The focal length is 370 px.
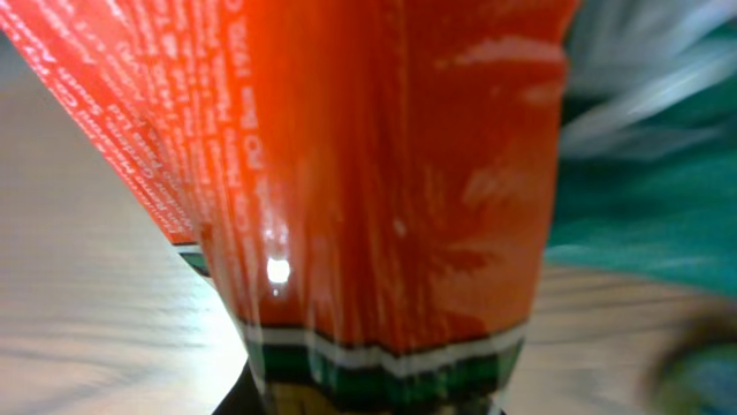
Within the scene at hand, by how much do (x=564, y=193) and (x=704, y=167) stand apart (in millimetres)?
52

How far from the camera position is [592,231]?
0.499 ft

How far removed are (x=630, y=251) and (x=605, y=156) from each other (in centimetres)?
4.3

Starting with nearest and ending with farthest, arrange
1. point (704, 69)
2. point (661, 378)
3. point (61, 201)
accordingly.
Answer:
point (704, 69), point (61, 201), point (661, 378)

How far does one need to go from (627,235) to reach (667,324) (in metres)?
0.05

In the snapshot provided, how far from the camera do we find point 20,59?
136 mm

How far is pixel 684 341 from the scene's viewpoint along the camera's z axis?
0.17 meters

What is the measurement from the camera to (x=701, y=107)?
137 millimetres

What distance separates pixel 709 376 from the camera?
172mm

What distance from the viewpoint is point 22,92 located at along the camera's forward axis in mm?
140

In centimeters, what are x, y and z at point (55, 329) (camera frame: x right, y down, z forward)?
(-14.6, 5.8, 17.5)

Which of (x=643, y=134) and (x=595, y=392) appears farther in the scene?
(x=595, y=392)

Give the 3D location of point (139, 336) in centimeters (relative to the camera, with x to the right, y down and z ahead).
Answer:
(-10.6, 6.1, 17.5)

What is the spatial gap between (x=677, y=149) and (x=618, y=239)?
0.04 meters

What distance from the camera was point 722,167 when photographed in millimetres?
142

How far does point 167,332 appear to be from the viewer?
0.17m

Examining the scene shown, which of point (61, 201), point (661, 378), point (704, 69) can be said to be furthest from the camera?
point (661, 378)

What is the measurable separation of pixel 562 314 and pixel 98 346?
0.22 m

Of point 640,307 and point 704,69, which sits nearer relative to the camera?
point 704,69

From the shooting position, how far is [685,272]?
156 mm

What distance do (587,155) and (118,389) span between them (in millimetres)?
242

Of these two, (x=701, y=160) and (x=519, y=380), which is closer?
(x=701, y=160)

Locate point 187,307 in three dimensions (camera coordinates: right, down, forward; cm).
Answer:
(-8.1, 4.6, 16.9)
